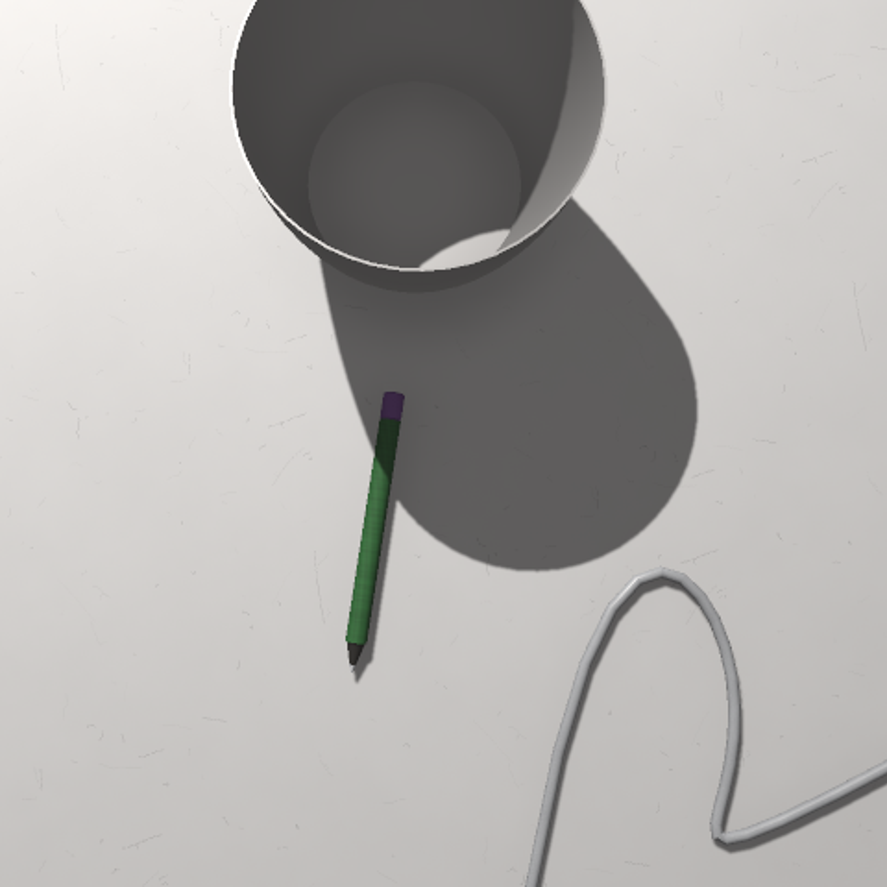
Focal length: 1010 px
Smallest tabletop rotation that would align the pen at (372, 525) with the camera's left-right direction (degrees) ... 82°
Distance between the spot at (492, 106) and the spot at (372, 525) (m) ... 0.227 metres
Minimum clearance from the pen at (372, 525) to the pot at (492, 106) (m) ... 0.051 metres
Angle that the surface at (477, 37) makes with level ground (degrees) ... 77°
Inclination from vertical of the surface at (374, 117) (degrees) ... 90°
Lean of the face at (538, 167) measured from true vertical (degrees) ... 15°
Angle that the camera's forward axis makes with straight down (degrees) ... 6°
